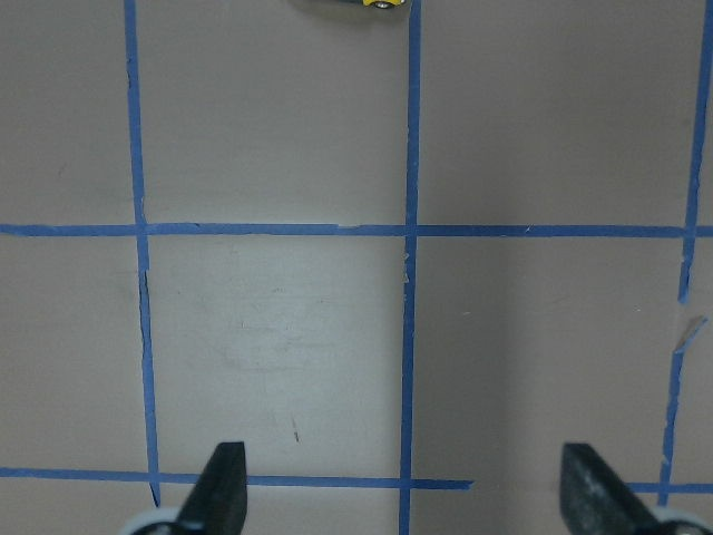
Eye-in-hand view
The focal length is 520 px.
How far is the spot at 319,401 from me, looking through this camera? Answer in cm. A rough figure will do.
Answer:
That's 48 cm.
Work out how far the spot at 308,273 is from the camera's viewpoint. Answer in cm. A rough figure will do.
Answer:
That's 46 cm.
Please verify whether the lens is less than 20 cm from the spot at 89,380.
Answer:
No.
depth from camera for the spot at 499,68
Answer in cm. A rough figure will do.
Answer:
Roughly 43 cm from the viewpoint.
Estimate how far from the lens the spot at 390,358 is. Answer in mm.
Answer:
Close to 474 mm.
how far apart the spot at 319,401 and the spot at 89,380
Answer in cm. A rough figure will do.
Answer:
approx 22 cm
